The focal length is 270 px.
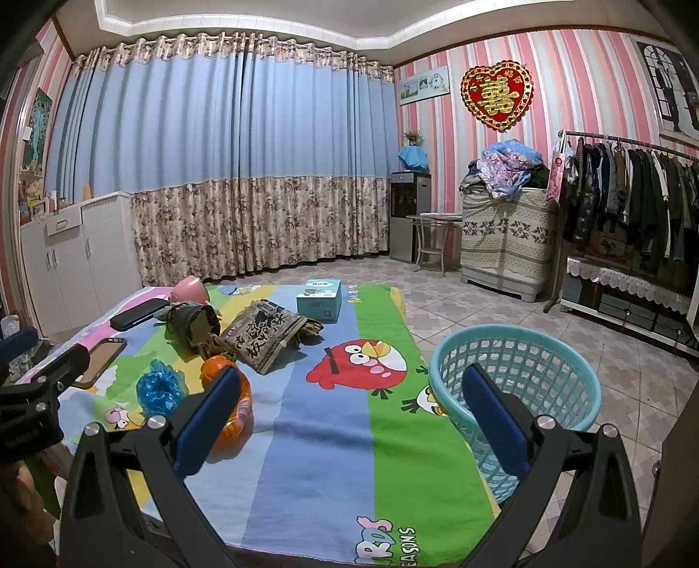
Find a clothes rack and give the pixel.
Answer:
[628, 196]

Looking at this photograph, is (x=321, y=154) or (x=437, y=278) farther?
(x=321, y=154)

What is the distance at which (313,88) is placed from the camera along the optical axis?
231.2 cm

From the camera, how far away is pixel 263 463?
18.8 centimetres

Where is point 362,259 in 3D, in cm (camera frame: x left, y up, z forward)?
(-14.4, 31.4, 310.8)

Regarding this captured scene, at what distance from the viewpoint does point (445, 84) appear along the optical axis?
7.376 ft

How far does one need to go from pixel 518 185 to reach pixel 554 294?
35.44 inches

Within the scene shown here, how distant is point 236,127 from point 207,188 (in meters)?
0.640

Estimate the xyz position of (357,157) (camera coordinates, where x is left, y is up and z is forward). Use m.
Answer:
(-0.082, 1.465, 2.816)

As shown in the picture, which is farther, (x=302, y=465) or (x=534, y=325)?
(x=534, y=325)

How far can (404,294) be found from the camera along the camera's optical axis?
6.603 feet

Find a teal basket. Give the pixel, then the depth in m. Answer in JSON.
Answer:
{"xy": [516, 384], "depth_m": 0.387}

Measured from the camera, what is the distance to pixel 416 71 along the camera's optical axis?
247.7cm

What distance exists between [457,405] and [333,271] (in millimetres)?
2459

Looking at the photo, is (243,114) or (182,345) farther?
(243,114)

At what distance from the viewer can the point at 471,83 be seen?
6.576 ft

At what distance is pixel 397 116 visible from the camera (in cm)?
296.4

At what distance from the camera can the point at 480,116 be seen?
2083mm

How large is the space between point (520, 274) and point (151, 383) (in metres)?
2.187
